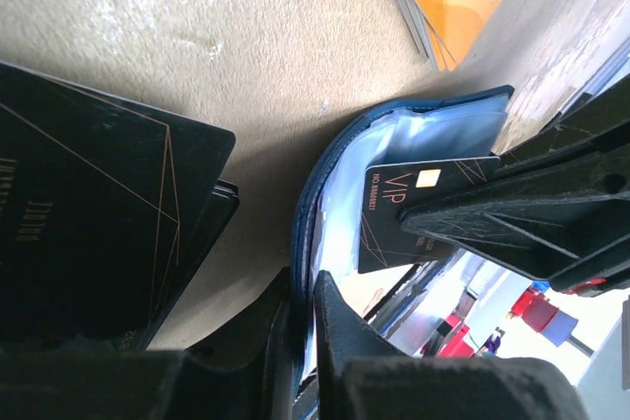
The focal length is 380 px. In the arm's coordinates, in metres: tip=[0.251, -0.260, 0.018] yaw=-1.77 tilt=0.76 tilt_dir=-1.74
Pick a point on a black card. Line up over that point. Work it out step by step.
Black card: at (395, 197)
Where the gripper would land: (284, 255)
Error right in the image ≈ 0.051 m
Error up in the image ≈ 0.010 m
Image right, in the arm's axes = (cos(yaw), sin(yaw)) = (cos(-1.77), sin(-1.77)) = (-0.198, -0.980)
Image up, in the arm's axes = (-sin(yaw), cos(yaw)) = (0.980, -0.198)
Move = error right * image right + error up * image up = 0.051 * (-0.198, -0.980) + 0.010 * (0.980, -0.198) = (0.000, -0.052) m
New position = tip + move = (0.251, -0.260) + (0.000, -0.052) = (0.251, -0.312) m
Distance to move = sqrt(0.000^2 + (-0.052)^2) = 0.052 m
Lined up to begin with (within 0.02 m)? 0.052 >= 0.02, so no
